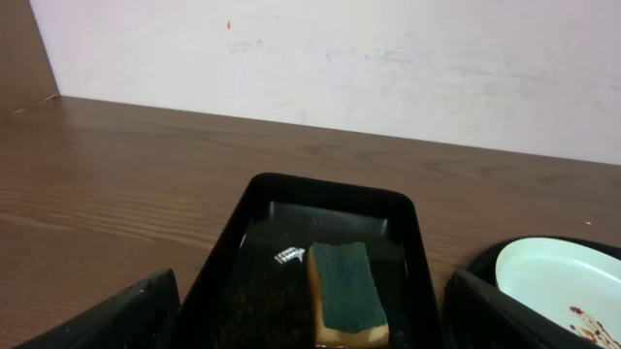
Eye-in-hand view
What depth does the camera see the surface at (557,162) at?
58.1 centimetres.
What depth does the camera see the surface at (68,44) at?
56.5 centimetres.
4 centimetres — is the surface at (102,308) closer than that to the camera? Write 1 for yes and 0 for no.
0
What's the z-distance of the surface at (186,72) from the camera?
57.3 centimetres.
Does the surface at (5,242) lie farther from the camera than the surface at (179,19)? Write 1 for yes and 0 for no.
0
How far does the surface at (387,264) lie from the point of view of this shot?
32.1 centimetres.
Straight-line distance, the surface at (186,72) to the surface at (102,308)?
58.2 centimetres.
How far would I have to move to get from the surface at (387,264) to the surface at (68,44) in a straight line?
66.1 centimetres.
